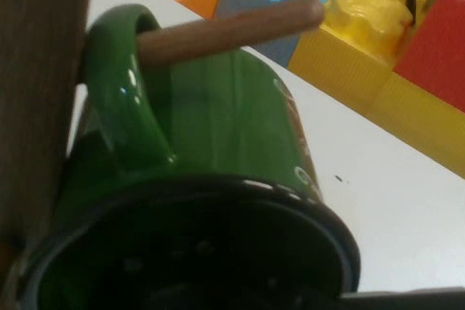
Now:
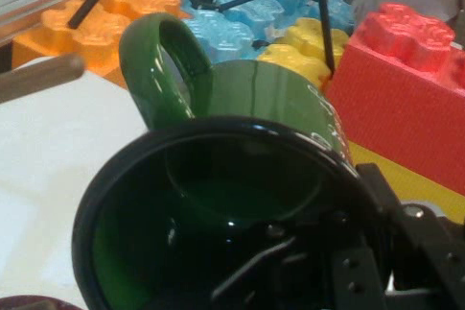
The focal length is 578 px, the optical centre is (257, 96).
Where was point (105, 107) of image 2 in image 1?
hidden
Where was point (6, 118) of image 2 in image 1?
hidden
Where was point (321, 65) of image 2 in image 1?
[403, 9]
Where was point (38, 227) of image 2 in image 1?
hidden
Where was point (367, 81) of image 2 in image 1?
[461, 31]
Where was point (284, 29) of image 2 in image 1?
out of view
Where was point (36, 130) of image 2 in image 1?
hidden
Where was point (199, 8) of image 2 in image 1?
out of view
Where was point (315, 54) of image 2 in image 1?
out of view
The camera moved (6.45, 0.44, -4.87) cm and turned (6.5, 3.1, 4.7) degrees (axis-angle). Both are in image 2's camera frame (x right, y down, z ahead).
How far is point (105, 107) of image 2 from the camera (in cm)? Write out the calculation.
Match in image 1: hidden, so can't triangulate
Depth ~ 65.5 cm
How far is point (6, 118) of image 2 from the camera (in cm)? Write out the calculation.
Match in image 1: hidden, so can't triangulate
Depth ~ 60.2 cm
